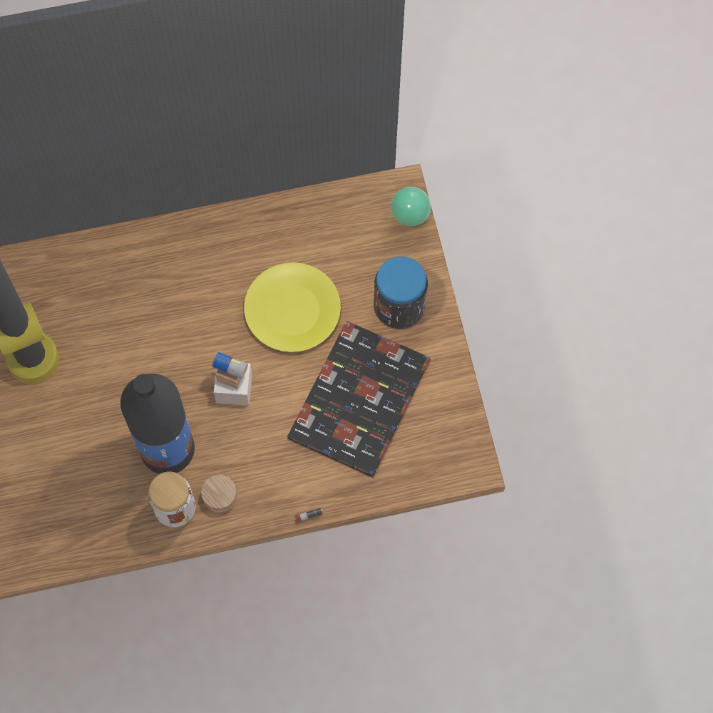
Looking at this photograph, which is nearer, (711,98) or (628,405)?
(628,405)

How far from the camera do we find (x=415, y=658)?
10.651 ft

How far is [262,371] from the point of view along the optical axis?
101.84 inches

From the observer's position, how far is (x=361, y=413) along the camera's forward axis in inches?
100.47

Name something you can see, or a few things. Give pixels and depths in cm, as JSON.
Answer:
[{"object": "plate", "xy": [292, 306], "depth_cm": 262.3}, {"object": "bottle", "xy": [157, 423], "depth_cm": 230.1}]

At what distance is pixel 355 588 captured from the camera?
129.80 inches

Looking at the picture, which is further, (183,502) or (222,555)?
(222,555)

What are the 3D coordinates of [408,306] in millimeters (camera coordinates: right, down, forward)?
(84, -80, 2523)

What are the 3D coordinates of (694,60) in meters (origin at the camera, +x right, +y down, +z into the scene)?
(0.801, -0.700, 3.745)

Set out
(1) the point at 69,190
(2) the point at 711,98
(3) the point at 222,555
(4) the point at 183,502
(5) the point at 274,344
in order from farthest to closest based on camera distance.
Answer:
(2) the point at 711,98
(3) the point at 222,555
(1) the point at 69,190
(5) the point at 274,344
(4) the point at 183,502

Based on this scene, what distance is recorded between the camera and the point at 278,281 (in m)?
2.633

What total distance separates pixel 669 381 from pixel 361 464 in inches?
45.80

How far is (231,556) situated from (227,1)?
128.9cm

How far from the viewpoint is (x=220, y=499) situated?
2.485m

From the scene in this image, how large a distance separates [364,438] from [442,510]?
0.859 metres

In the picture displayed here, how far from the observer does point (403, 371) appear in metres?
2.578

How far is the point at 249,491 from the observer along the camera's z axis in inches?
99.04

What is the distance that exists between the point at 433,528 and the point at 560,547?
0.885 ft
